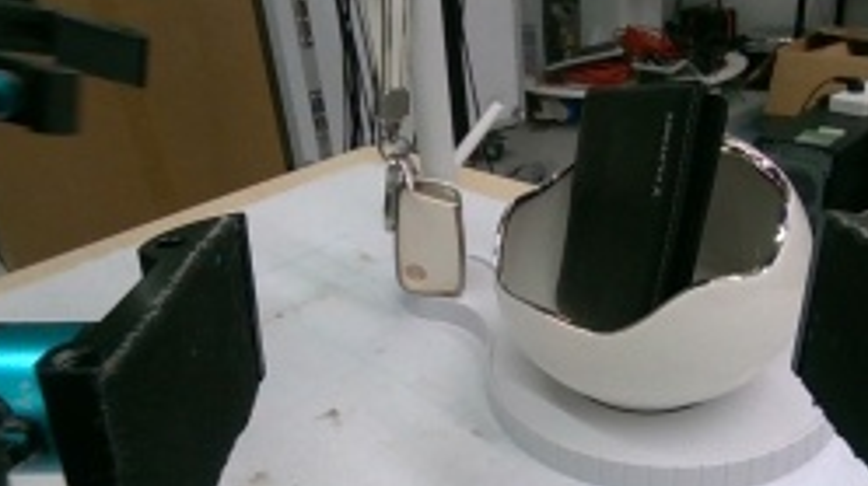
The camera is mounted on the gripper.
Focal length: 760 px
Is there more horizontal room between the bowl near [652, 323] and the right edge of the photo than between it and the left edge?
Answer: No.
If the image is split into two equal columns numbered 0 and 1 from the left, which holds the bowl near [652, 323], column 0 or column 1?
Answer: Column 1.
